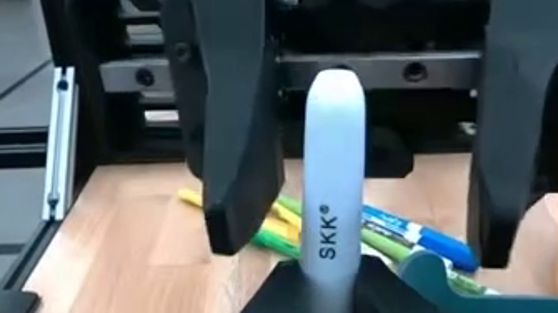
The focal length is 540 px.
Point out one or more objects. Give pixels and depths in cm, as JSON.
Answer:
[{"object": "white barrel", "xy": [333, 187], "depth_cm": 9.1}]

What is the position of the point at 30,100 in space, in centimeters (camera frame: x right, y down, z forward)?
(-145.9, -32.6, 312.7)

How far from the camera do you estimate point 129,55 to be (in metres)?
0.171

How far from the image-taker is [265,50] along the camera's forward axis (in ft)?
0.425

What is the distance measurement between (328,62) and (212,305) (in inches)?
10.03

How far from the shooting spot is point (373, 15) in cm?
15.2

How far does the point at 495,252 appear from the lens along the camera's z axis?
0.273 feet

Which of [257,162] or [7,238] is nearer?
[257,162]

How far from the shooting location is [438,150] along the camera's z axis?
1.833 ft

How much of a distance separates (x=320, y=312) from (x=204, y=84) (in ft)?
0.244

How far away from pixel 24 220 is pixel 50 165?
1.733 metres

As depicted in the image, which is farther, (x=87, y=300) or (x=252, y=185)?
(x=87, y=300)

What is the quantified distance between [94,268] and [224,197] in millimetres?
347

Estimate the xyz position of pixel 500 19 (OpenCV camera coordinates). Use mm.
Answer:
(48, -29, 118)

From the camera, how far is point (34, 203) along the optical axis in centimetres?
211.8

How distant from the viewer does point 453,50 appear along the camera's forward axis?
0.490 feet

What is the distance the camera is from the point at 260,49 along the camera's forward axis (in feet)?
0.413
